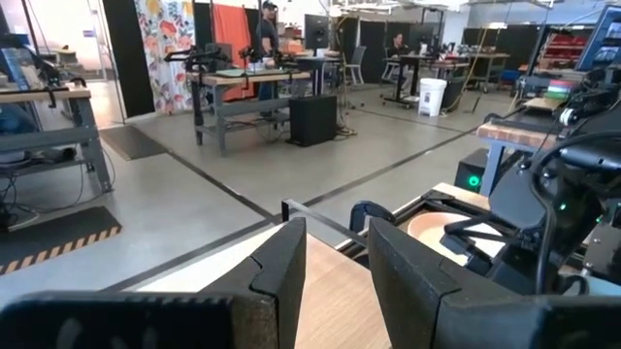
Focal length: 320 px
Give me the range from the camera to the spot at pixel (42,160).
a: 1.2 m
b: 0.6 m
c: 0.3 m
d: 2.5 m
d: 2.5 m

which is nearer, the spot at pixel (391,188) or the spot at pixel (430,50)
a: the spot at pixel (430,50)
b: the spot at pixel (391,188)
b: the spot at pixel (391,188)

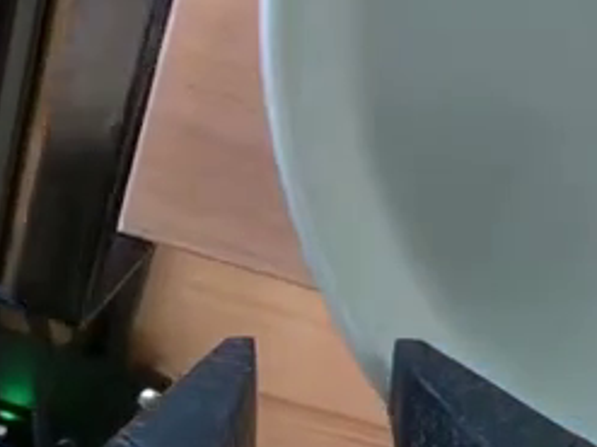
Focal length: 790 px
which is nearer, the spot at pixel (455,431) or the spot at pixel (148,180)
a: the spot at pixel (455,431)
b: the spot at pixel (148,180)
a: the spot at pixel (455,431)

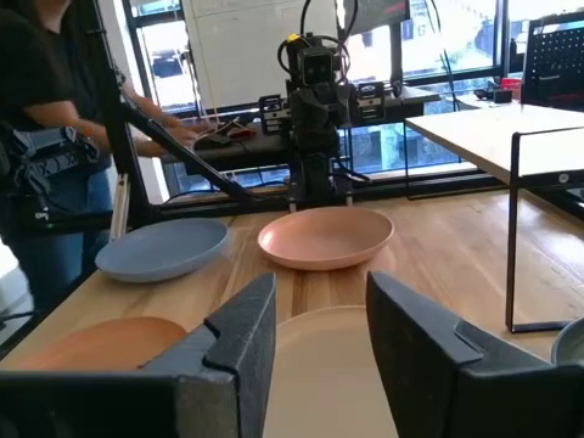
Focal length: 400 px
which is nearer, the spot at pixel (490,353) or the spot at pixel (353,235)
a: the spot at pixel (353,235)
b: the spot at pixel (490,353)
b: the spot at pixel (490,353)

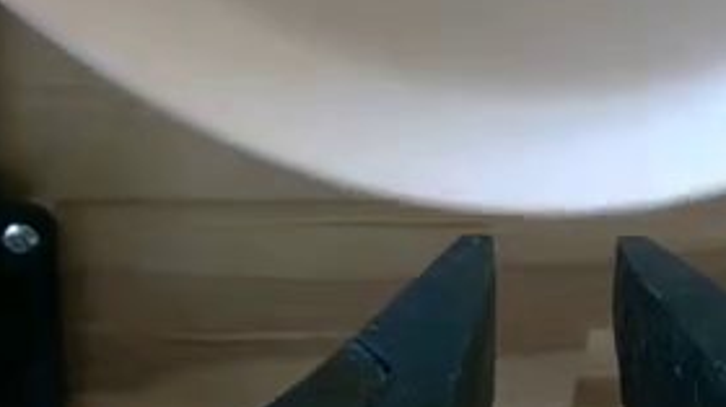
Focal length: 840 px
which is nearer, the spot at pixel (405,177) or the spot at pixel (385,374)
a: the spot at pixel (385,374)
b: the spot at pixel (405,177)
a: the spot at pixel (385,374)

